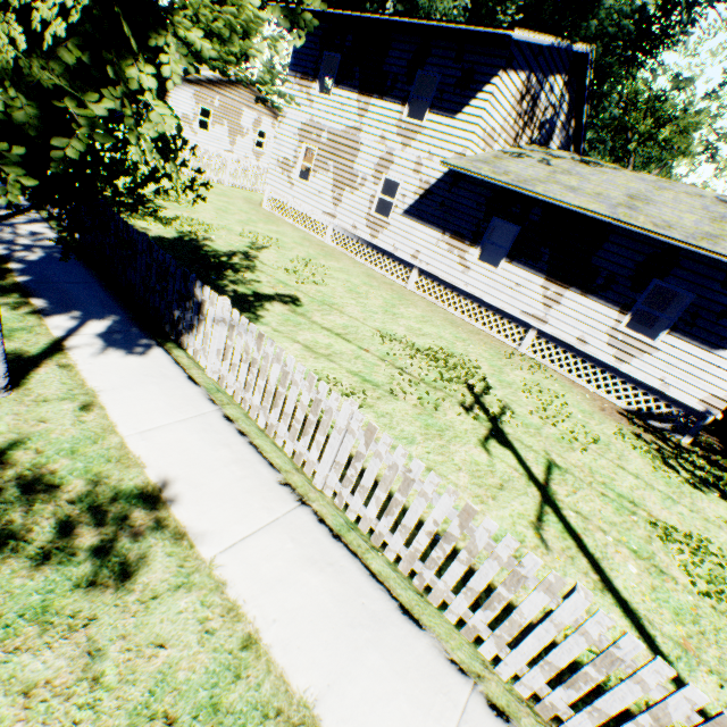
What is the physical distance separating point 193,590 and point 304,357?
4599mm

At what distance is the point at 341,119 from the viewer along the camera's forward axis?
15375 millimetres

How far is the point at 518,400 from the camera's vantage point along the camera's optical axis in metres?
8.88

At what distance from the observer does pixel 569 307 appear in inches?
447

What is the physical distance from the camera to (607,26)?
19.9 meters

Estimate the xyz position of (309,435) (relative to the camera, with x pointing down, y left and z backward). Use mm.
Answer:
(857, 641, -4320)

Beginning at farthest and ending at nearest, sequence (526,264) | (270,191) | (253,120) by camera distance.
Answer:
(253,120) > (270,191) > (526,264)

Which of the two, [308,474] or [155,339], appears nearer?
[308,474]

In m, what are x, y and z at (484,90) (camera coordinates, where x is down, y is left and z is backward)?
(-8.88, -3.93, -11.82)

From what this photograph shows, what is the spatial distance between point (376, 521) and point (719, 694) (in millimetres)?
4096

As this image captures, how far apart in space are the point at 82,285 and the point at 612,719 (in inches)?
358

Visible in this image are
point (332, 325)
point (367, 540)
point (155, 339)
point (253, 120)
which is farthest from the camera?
point (253, 120)

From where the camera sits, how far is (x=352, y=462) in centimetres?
395

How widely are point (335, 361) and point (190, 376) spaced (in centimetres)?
288

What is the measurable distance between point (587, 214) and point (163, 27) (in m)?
10.5

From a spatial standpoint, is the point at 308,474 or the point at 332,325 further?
the point at 332,325

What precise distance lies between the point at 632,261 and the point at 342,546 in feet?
36.7

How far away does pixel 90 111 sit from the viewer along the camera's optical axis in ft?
7.19

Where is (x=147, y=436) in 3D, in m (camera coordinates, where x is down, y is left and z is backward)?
(0.83, 2.44, -4.11)

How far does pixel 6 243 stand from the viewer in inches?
266

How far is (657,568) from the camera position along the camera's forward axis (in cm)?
529

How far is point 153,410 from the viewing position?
4473 millimetres

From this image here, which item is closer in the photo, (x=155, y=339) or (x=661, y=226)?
(x=155, y=339)
